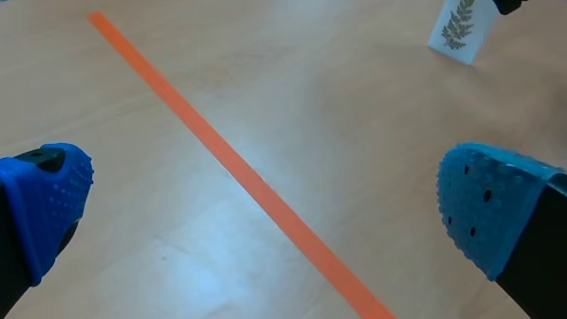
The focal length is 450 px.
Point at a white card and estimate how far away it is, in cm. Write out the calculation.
Position in the image: (460, 19)
Endpoints: (440, 10), (488, 34)
Size in pixels = √((488 - 440)² + (34 - 10)²) = 54 px
Real size ≈ 5.9 cm
Depth = focal length · real size / size in pixels = 450 · 5.9 / 54 = 49.2 cm
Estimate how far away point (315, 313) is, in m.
0.320
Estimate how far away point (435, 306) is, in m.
0.326
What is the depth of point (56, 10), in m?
0.579
